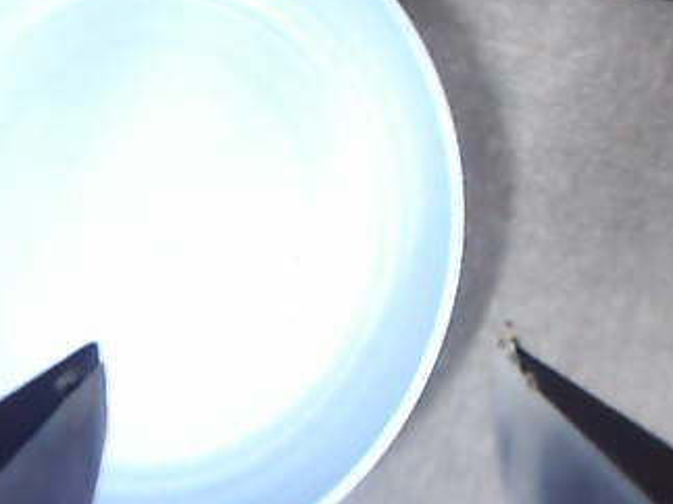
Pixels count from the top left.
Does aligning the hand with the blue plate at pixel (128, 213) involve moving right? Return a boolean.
false

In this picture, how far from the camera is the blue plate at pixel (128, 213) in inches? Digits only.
11.1

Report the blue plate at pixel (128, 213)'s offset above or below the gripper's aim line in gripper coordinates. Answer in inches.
down: 1.4

